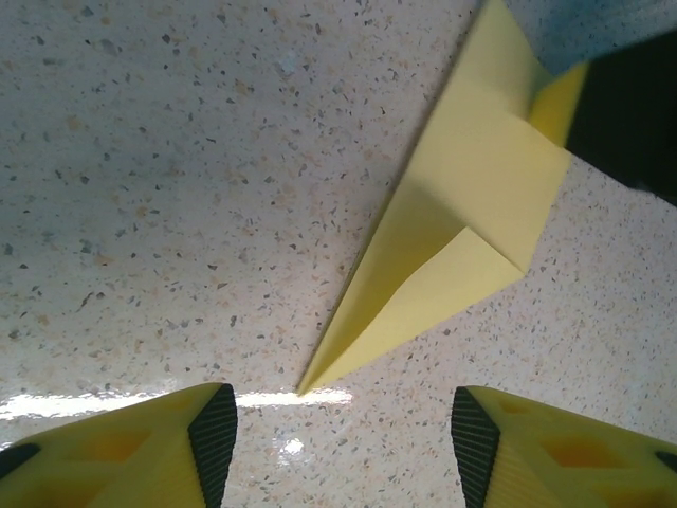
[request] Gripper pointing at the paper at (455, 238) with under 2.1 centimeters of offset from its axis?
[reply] nope
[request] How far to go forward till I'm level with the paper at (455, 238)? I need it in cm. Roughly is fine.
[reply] 11
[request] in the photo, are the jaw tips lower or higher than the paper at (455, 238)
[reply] lower
